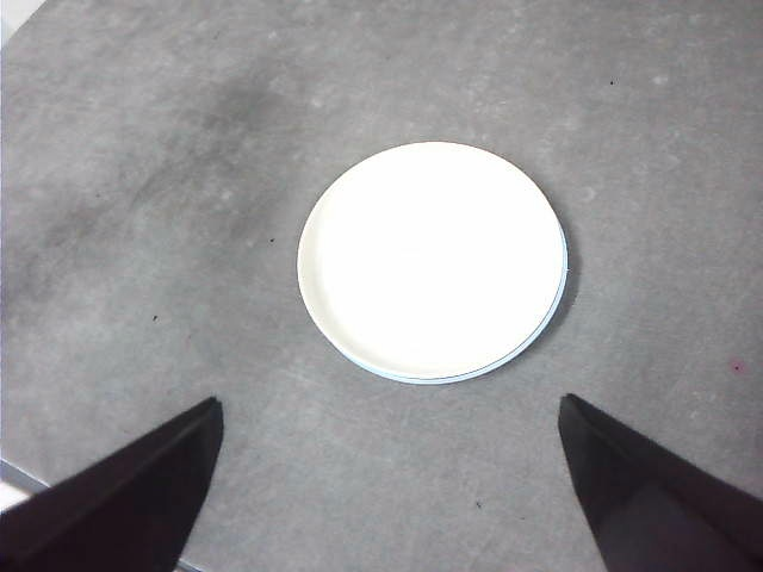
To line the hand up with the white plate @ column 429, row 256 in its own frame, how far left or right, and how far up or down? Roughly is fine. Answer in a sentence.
Go 32 mm right and 66 mm down.
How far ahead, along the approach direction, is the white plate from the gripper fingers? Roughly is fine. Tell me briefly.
315 mm more.
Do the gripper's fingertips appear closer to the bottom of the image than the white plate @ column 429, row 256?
Yes.
